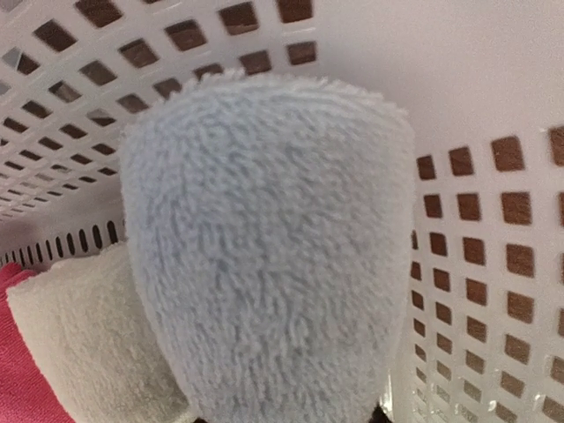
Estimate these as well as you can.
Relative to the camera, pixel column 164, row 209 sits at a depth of 4.7 cm.
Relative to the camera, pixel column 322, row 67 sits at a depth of 6.3 cm.
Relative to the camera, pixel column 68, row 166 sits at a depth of 7.8 cm.
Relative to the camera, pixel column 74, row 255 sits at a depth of 11.6 cm.
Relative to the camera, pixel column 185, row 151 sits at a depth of 4.6 cm.
